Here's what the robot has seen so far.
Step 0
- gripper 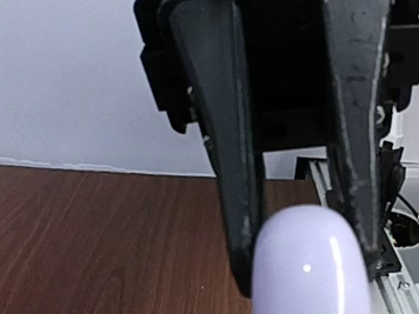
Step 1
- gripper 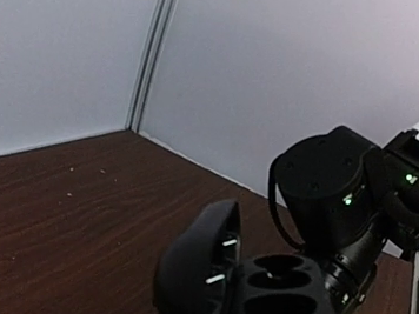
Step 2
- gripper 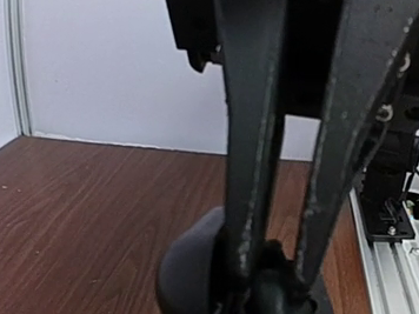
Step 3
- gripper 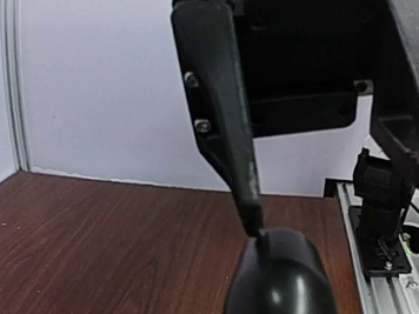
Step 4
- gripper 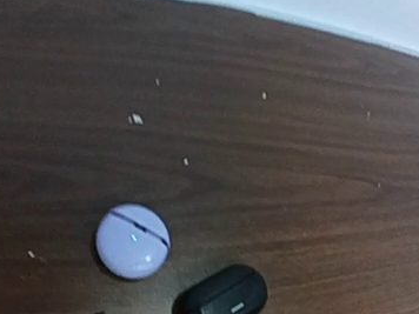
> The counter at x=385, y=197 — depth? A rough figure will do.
About 15 inches
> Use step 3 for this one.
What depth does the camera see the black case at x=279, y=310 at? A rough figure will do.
About 3 inches
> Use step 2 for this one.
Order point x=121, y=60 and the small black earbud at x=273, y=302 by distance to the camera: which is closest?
The small black earbud at x=273, y=302
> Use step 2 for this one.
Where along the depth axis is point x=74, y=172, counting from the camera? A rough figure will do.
About 27 inches
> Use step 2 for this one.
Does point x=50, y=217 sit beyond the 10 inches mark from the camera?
Yep
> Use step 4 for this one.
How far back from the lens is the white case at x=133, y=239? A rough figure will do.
About 10 inches
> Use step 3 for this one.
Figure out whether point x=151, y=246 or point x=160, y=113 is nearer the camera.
Point x=151, y=246
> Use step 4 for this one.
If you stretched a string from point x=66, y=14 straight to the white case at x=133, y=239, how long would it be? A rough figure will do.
About 9 inches
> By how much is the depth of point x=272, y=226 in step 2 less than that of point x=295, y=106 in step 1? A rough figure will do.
10 inches
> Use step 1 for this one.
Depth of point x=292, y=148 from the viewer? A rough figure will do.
About 10 inches
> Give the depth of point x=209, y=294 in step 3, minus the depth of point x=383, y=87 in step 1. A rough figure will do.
-9 inches
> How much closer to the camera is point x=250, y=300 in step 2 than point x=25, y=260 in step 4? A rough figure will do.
7 inches
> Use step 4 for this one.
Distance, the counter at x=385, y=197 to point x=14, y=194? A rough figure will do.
About 14 inches
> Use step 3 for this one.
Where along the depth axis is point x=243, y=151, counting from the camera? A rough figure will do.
About 4 inches
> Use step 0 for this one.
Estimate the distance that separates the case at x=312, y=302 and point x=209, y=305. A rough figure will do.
About 16 inches
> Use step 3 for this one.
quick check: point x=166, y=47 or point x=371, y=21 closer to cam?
Point x=371, y=21
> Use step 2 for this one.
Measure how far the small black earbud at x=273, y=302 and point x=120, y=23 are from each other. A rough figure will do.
About 30 inches
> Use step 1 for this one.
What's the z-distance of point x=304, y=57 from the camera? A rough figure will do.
About 30 inches
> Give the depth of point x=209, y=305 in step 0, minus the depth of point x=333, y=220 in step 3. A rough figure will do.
-8 inches
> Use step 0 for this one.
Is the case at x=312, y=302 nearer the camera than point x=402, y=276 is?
Yep
